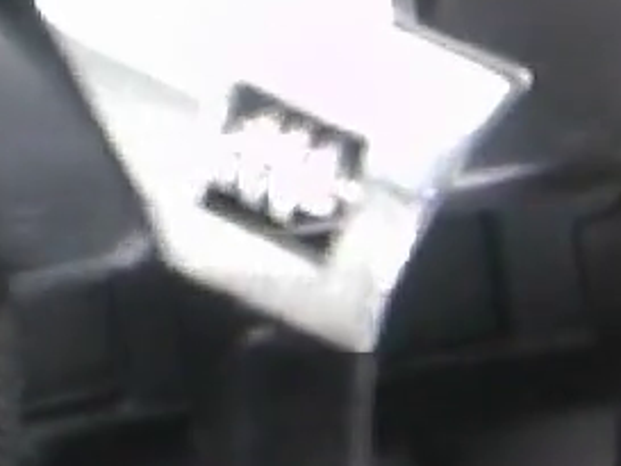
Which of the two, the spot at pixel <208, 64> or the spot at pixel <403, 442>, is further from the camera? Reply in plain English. The spot at pixel <403, 442> is deeper.
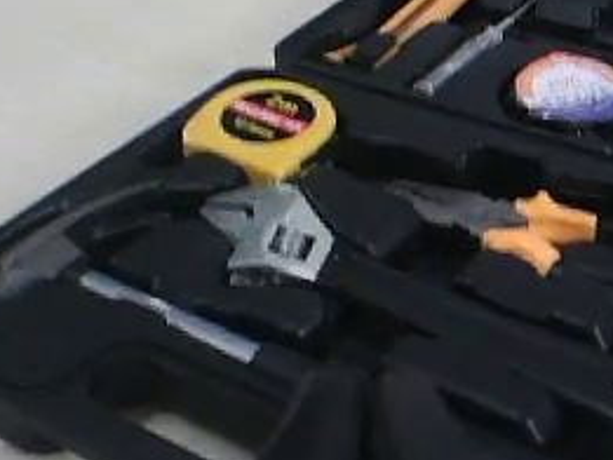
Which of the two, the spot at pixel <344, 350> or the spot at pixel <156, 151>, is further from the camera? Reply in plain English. The spot at pixel <156, 151> is deeper.
